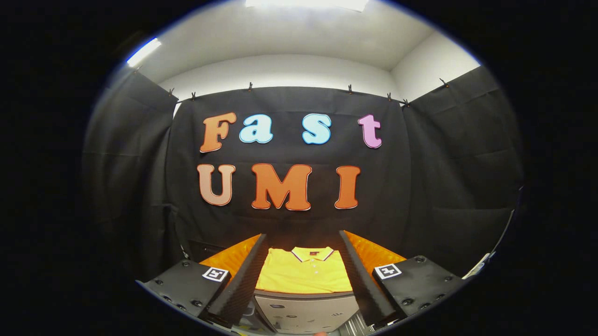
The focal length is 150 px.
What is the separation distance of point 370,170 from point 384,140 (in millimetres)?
305

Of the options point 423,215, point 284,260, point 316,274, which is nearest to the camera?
point 316,274

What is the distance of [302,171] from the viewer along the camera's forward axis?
0.927 m

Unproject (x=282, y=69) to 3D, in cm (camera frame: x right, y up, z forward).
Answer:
(-21.0, 119.0, 119.1)

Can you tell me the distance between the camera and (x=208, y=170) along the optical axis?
2.936 feet

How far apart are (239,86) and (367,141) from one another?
4.203 feet

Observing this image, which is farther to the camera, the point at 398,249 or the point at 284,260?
the point at 398,249

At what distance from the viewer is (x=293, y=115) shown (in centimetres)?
95.5

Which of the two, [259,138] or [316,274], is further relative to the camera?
[259,138]

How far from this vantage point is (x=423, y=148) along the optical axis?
2.950 ft

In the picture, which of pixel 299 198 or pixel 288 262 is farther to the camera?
pixel 299 198

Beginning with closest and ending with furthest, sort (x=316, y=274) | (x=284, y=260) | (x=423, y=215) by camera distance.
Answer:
(x=316, y=274) → (x=284, y=260) → (x=423, y=215)

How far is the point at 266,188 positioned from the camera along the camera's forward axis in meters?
0.908

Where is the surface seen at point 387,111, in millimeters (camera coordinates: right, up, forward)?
(708, 569, 1027)

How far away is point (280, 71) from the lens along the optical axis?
1.186 metres

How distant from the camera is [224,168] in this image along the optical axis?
0.902 meters

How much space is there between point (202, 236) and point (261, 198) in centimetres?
66.0

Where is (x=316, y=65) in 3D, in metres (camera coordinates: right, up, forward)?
(0.147, 1.300, 1.231)

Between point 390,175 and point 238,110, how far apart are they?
1.234 metres

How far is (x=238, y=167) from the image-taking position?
91.0cm

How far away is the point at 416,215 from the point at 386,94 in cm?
144.4

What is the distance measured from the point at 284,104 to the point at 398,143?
3.053 feet

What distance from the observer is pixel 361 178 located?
95.0cm
